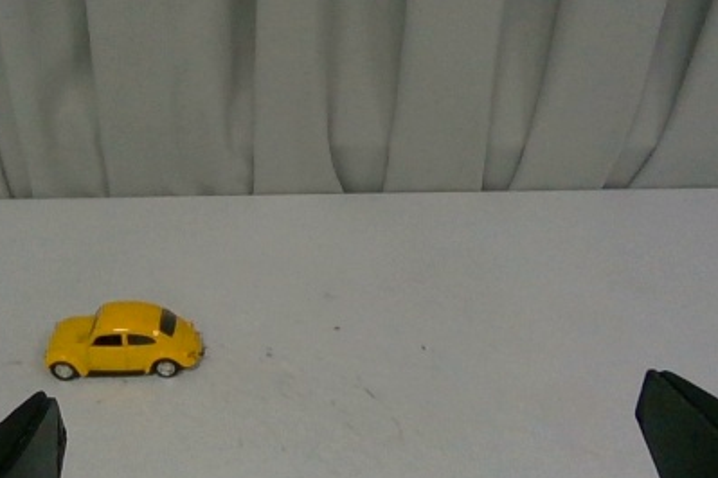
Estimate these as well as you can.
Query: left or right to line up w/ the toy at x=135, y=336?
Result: left
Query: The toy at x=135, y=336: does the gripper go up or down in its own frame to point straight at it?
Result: Down.
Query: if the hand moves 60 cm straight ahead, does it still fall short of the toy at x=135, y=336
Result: No.
